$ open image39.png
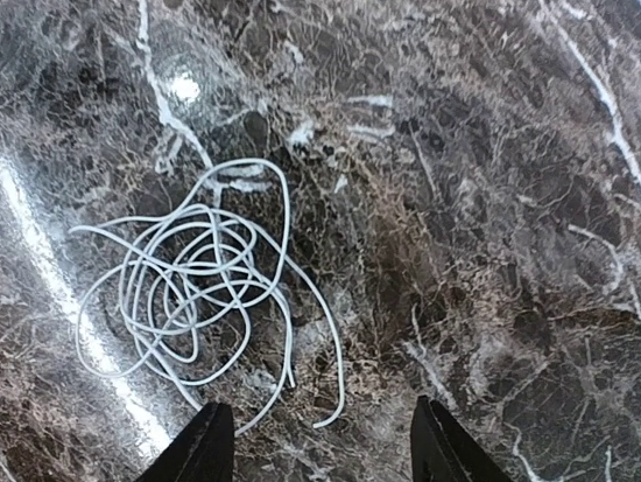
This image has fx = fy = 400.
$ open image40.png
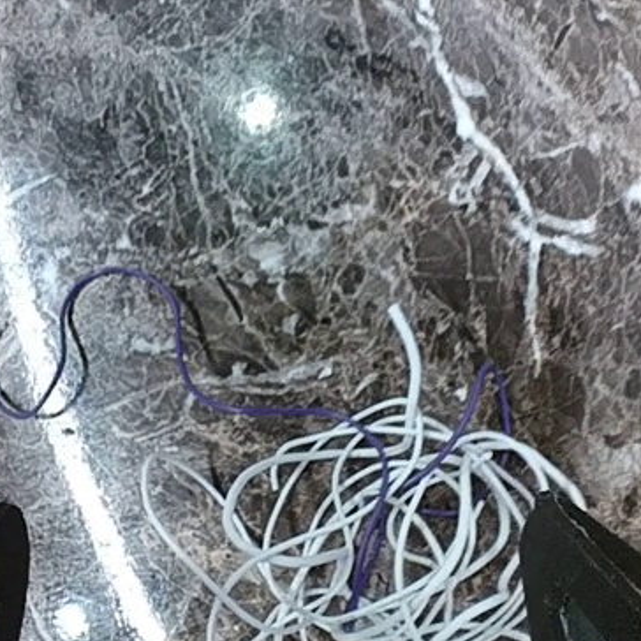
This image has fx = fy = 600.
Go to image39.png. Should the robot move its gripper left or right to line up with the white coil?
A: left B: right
A
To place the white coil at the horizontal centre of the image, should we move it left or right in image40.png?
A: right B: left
B
